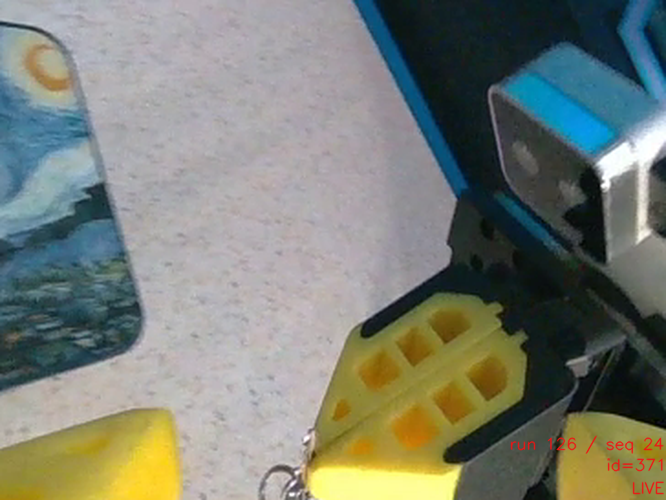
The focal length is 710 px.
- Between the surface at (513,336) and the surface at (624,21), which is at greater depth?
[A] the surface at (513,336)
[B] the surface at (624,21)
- [B] the surface at (624,21)
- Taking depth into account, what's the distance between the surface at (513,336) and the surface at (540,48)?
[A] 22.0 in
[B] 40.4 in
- [A] 22.0 in
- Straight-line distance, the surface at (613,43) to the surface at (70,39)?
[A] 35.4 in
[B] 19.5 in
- [B] 19.5 in
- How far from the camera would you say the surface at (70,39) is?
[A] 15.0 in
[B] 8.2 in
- [A] 15.0 in
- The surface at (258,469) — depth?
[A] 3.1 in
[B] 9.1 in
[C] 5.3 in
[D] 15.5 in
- [D] 15.5 in
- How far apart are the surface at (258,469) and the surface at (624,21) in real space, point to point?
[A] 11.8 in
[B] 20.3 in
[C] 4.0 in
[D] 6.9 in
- [B] 20.3 in
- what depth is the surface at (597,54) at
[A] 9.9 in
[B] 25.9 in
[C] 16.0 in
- [B] 25.9 in
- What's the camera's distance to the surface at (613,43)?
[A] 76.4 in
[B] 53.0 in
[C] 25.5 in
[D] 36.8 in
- [C] 25.5 in
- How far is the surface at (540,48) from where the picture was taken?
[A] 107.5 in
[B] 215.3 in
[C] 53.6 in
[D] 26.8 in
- [D] 26.8 in
